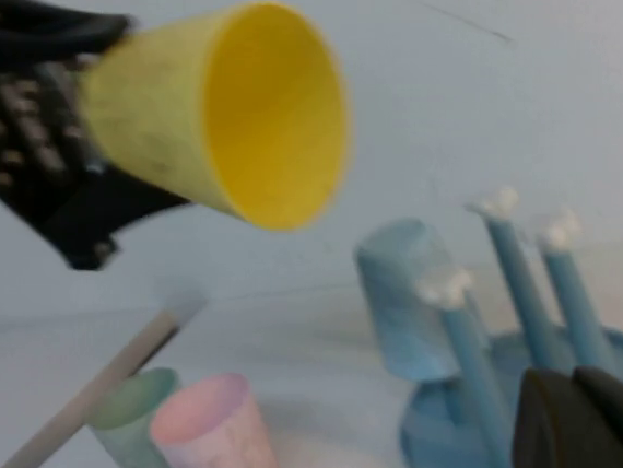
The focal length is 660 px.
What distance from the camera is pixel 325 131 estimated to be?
26.0 centimetres

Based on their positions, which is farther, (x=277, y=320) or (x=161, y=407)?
(x=277, y=320)

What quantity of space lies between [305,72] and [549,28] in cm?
40.0

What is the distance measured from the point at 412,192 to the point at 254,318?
240mm

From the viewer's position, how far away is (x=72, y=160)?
0.327 metres

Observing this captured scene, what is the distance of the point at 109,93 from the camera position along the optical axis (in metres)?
0.254

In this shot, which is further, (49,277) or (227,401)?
(49,277)

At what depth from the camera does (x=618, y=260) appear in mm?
597

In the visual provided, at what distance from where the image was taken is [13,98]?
316mm

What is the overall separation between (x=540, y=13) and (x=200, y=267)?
0.508 metres

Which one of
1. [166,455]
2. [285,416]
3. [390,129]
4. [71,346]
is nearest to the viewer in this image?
[166,455]

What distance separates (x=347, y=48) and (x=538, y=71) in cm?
17.8

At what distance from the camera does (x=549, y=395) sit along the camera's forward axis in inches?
4.07

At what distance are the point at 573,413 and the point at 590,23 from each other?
547 millimetres

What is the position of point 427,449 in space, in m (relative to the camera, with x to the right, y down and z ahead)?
(0.081, 0.150, 0.463)

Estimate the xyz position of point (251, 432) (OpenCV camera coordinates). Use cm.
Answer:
(-4.0, 13.5, 44.9)

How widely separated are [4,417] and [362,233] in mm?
497

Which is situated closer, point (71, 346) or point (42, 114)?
point (42, 114)

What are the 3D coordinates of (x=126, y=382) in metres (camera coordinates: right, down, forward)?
(-0.153, 0.122, 0.546)

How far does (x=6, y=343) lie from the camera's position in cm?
106.7

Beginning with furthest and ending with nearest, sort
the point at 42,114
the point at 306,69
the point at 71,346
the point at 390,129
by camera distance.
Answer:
the point at 71,346
the point at 390,129
the point at 42,114
the point at 306,69

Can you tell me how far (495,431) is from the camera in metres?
0.382

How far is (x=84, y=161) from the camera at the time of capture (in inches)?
12.97
